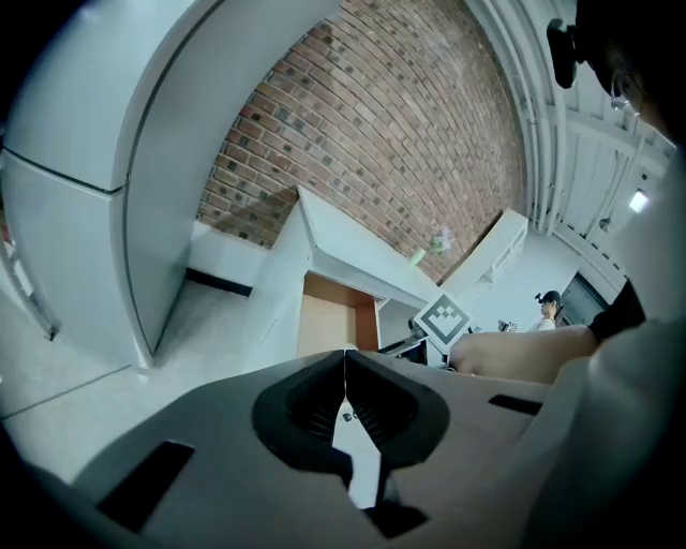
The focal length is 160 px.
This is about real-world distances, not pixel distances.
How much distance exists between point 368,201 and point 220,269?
39.22 inches

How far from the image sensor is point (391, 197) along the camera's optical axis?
964mm

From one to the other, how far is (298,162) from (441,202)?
106.8 centimetres

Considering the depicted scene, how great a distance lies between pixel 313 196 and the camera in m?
0.713

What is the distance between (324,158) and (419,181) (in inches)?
25.53

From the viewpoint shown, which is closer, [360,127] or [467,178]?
[360,127]

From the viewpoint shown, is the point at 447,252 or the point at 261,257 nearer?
the point at 261,257

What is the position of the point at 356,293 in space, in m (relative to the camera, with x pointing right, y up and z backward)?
(0.039, -0.067, -0.524)

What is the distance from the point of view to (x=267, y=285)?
624mm

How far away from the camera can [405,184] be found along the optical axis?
933 mm

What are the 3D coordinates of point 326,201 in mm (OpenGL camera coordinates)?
(-101, 400, -856)

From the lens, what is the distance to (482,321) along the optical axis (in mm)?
2034

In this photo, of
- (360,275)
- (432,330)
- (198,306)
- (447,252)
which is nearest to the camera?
(432,330)

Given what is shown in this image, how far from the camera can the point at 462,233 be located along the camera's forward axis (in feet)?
4.733

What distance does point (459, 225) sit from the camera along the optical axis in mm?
1350

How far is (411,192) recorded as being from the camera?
3.215 feet

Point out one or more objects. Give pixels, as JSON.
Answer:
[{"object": "ceiling lamp", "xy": [641, 199]}]

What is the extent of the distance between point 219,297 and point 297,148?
947 mm
